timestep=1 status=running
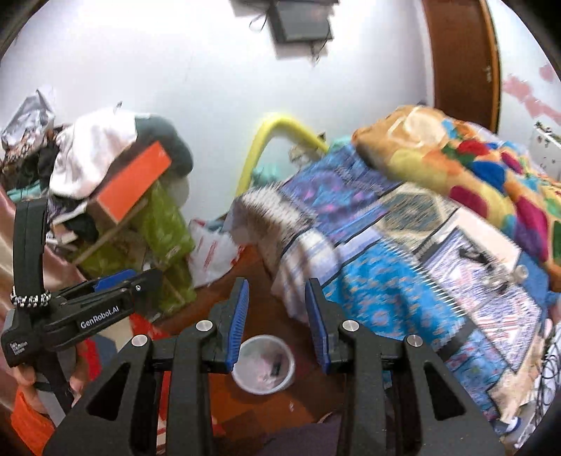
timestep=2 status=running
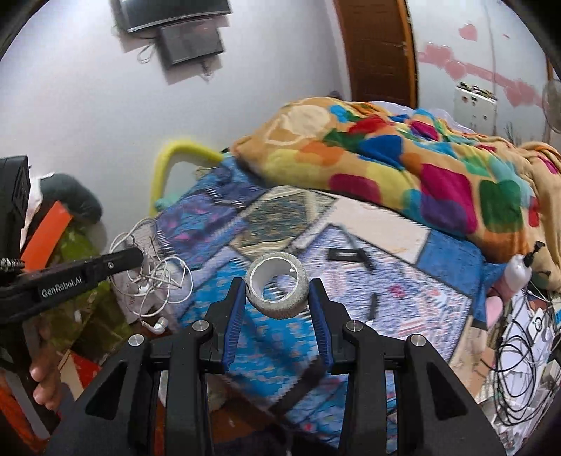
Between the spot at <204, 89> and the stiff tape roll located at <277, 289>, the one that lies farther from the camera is the spot at <204, 89>.
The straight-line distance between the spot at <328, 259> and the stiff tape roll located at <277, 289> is 0.106 metres.
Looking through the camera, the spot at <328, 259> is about 0.383 metres away.
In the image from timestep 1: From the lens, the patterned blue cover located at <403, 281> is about 0.340 metres away.
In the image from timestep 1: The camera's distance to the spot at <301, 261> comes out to 0.450 metres.
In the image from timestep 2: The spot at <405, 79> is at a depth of 1.650 metres.
